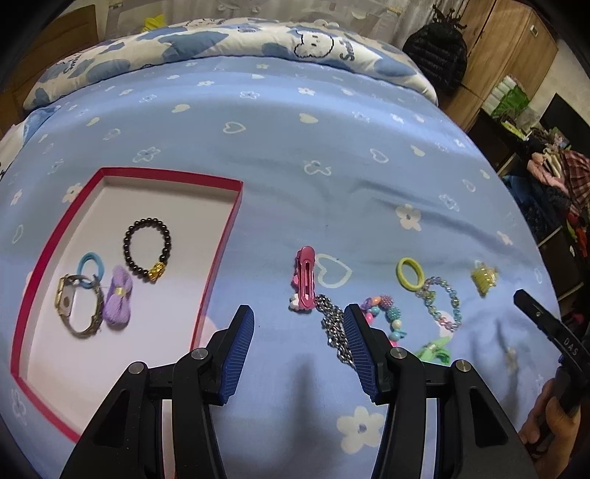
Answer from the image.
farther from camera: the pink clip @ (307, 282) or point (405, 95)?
It's point (405, 95).
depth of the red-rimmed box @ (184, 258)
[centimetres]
Around 19.3 centimetres.
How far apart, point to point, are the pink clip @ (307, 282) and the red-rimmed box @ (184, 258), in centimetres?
I get 11.6 centimetres.
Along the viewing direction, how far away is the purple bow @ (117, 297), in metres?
Somewhere near 0.138 metres.
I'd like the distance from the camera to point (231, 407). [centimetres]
Point (231, 407) sits about 13.5 centimetres away.
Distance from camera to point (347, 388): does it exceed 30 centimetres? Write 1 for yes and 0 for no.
0
